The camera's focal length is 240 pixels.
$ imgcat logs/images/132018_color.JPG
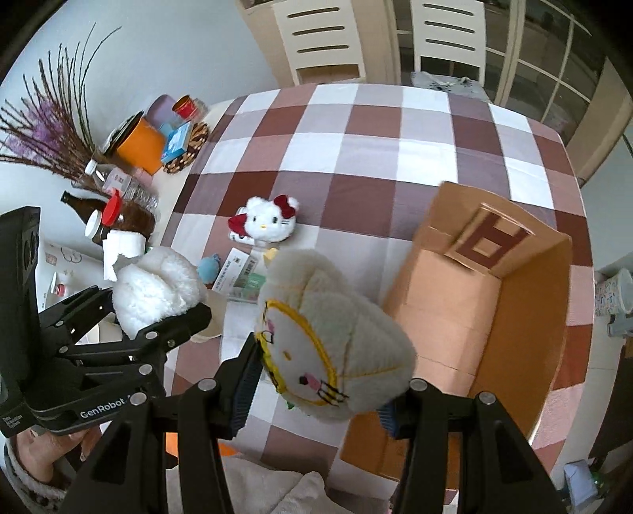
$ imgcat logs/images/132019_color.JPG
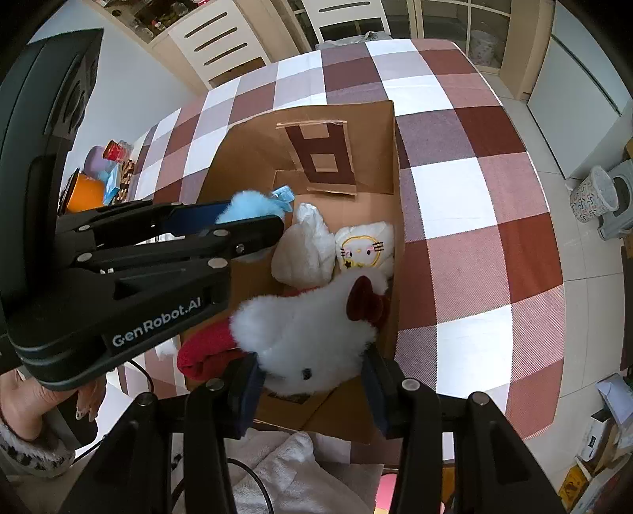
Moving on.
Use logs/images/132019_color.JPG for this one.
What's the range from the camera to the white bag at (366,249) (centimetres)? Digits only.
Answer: 24.4
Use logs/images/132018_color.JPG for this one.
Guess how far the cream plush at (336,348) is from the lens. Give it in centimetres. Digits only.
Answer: 7.6
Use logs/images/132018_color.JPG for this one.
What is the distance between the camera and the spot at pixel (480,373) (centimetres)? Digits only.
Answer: 22.8
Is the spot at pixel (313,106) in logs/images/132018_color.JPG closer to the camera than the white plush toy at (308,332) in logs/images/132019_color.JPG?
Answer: No.
